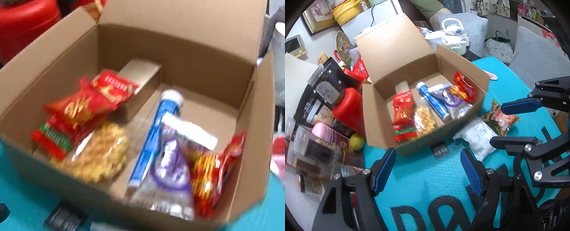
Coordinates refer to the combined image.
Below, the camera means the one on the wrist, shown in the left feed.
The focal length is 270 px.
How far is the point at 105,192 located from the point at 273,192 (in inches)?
8.69

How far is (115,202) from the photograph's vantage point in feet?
0.656

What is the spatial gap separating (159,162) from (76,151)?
0.096m

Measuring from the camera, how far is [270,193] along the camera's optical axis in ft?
0.959

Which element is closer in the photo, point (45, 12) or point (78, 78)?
point (45, 12)

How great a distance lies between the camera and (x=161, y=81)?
0.409m

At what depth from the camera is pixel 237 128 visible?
338 mm

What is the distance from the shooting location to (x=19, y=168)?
0.267 m

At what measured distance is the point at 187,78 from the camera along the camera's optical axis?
15.27 inches

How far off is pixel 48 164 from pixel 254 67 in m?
0.277

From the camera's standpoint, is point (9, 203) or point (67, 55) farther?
point (67, 55)

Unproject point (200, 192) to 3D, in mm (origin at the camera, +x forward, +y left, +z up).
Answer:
(248, -58, -72)

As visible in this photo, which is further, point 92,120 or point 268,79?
point 92,120

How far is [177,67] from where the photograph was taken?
0.381 m

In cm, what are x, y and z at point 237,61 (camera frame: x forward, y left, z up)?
(33.4, -12.6, 7.5)

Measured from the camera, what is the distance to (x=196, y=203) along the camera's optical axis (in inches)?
9.67

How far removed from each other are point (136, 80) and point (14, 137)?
173 millimetres

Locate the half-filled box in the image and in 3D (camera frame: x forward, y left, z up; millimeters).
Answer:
(58,62), at (316, 102, 69)
